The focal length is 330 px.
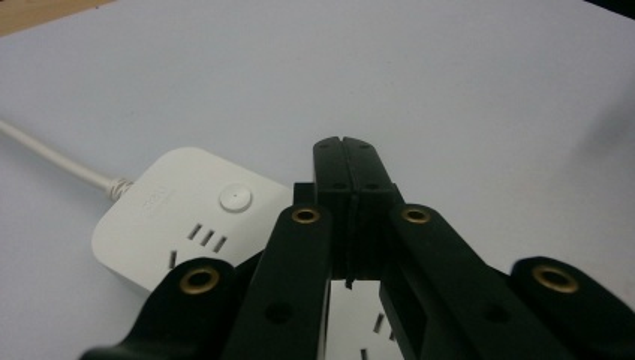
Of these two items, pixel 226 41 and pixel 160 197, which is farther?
pixel 226 41

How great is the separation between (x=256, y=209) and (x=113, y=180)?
0.076m

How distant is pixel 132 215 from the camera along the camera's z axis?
0.142m

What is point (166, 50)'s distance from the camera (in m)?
0.259

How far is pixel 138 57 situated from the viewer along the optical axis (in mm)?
252

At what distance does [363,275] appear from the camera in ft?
0.290

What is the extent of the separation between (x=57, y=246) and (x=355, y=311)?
0.152 meters

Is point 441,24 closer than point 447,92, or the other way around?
point 447,92

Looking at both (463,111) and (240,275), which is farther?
(463,111)

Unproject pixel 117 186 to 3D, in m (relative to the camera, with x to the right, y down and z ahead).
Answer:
(-0.098, 0.003, 0.159)

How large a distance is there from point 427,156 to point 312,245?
0.167 meters

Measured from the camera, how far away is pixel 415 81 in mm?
259

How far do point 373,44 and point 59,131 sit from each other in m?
0.244

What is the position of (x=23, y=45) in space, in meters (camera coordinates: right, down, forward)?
(-0.228, -0.104, 0.250)

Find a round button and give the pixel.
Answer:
(234,198)

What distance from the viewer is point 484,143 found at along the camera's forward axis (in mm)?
225

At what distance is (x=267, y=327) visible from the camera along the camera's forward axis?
4.9cm

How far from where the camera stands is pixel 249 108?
22.8cm
